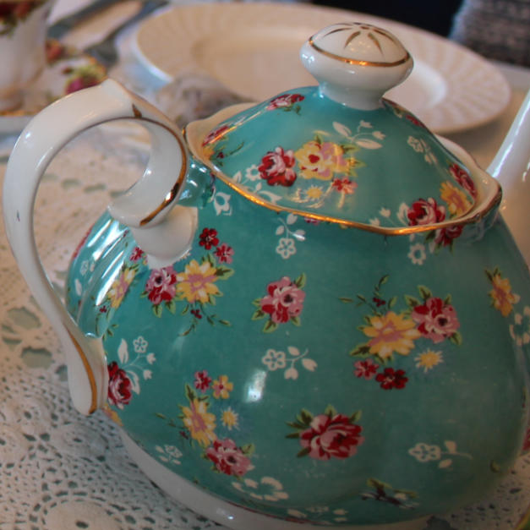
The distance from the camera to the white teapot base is 379 mm.
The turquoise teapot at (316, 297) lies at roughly 343 mm from the camera.
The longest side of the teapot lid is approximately 91 mm.
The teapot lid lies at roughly 363 mm from the camera.
